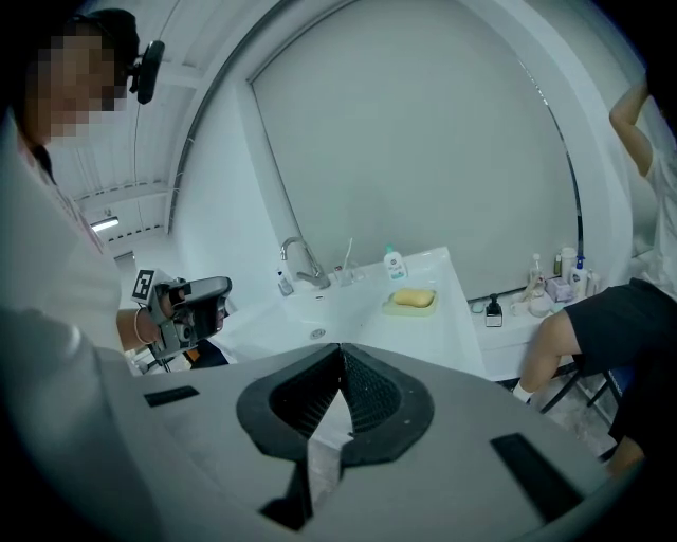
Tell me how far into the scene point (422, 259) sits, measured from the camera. about 0.513 m
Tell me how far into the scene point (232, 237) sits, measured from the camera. about 1.136 m
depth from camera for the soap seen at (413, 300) about 0.324 m
